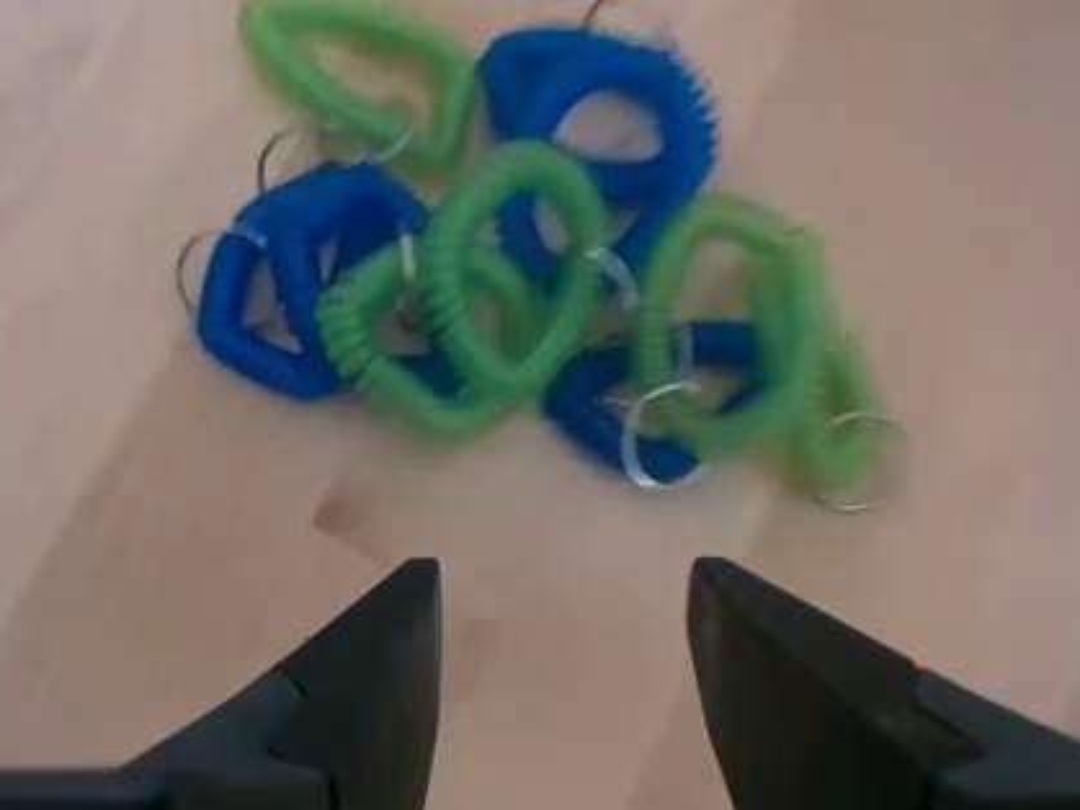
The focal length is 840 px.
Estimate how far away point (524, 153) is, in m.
0.177
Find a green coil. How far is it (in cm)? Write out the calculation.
Position in the image: (398, 132)
Edge pixels: (247, 45), (474, 102)
Apparent span = √((474 − 247)² + (102 − 45)²) = 234 px
Actual span ≈ 5.3 cm
Depth = focal length × actual span / apparent span = 840 × 5.3 / 234 = 19.0 cm
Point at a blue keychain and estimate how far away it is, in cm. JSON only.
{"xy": [591, 426], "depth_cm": 19.2}
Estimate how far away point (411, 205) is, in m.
0.180
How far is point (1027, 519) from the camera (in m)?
0.216
